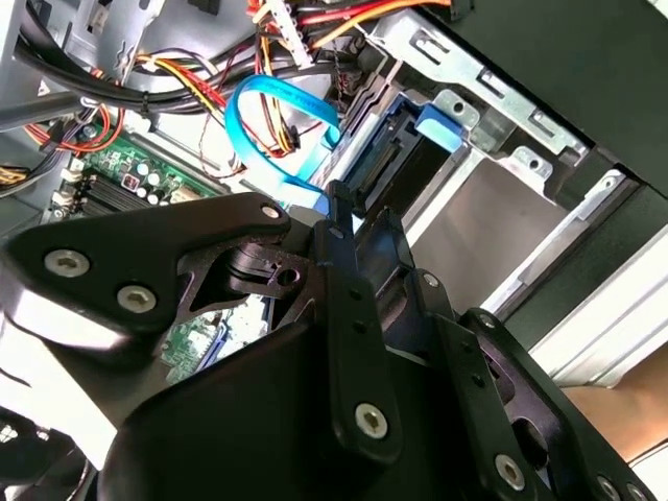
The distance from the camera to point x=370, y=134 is 15.8 centimetres.
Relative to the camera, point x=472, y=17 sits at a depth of 11.7 centimetres.
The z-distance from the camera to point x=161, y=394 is 6.3 centimetres.
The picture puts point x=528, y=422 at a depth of 10.1 centimetres.
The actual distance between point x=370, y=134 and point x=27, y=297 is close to 12.5 centimetres.
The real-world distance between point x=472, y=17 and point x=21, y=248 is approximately 12.3 centimetres.
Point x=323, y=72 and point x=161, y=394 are 19.7 centimetres apart.
